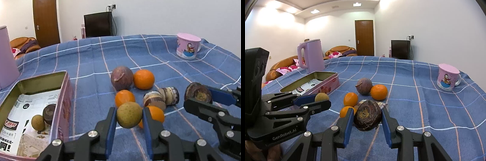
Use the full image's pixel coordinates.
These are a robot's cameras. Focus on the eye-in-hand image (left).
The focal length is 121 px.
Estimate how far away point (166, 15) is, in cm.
107.7
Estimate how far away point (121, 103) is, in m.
0.19
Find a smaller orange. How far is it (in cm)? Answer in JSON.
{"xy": [125, 98], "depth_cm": 19.1}
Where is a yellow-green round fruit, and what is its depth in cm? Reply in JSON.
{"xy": [129, 114], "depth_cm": 10.6}
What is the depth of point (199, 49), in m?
0.45
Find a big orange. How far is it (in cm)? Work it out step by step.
Location: (144, 79)
Endpoints: (133, 79), (154, 79)
Size in pixels = 154 - 133 = 21 px
True size: about 4.4 cm
Distance from the camera = focal length * true size / size in pixels = 121 * 4.4 / 21 = 25.4 cm
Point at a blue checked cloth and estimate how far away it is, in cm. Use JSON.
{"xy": [201, 72], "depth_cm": 32.8}
